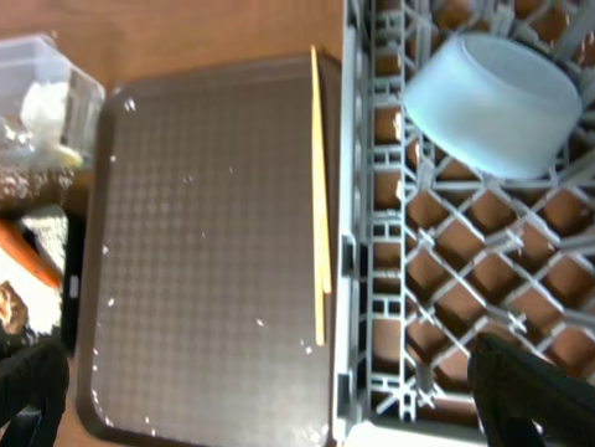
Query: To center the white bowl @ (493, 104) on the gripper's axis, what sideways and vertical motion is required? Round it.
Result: Right: 14 cm; up: 3 cm.
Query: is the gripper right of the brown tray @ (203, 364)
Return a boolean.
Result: True
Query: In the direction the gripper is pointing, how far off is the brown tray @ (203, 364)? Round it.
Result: 24 cm.
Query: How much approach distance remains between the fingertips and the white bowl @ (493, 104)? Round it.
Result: 18 cm.
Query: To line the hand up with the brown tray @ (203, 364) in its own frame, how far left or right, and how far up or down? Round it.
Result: Left: 6 cm; down: 23 cm.
